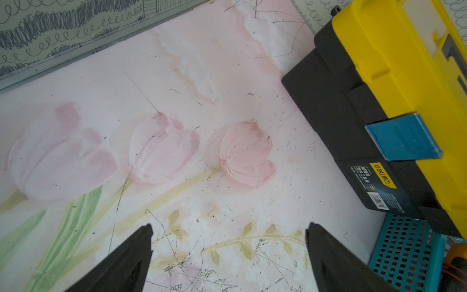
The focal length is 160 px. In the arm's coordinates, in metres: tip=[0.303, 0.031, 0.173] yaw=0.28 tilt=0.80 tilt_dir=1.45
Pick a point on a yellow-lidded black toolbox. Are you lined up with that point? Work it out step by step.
Yellow-lidded black toolbox: pixel (377, 88)
Spot straight below the gripper: (190, 207)
Gap right in the picture ≈ 0.208 m
Gap up in the picture ≈ 0.139 m
Picture right, in the arm's axes = (cos(yaw), sin(yaw)) = (cos(0.28), sin(0.28)) = (0.961, 0.276)
Picture up, in the arm's axes = (-sin(yaw), cos(yaw)) = (-0.276, 0.961)
Move = gap right · picture right + gap up · picture up = 0.208 · (0.961, 0.276) + 0.139 · (-0.276, 0.961) = (0.162, 0.191) m
Goal = tip + move = (0.303, 0.031) + (0.162, 0.191) = (0.465, 0.222) m
Length of the move = √(0.162² + 0.191²) = 0.250 m
Lined up (within 0.02 m)? 0.250 ≥ 0.02, so no
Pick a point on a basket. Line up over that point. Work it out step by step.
Basket: pixel (406, 260)
Spot straight below the gripper: (190, 207)
Gap right in the picture ≈ 0.370 m
Gap up in the picture ≈ -0.092 m
Picture right, in the arm's axes = (cos(yaw), sin(yaw)) = (cos(0.28), sin(0.28)) = (0.961, 0.276)
Picture up, in the arm's axes = (-sin(yaw), cos(yaw)) = (-0.276, 0.961)
Move = gap right · picture right + gap up · picture up = 0.370 · (0.961, 0.276) + (-0.092) · (-0.276, 0.961) = (0.381, 0.014) m
Goal = tip + move = (0.303, 0.031) + (0.381, 0.014) = (0.684, 0.045) m
Length of the move = √(0.381² + 0.014²) = 0.381 m
Already lined up (within 0.02 m)? 0.381 ≥ 0.02, so no
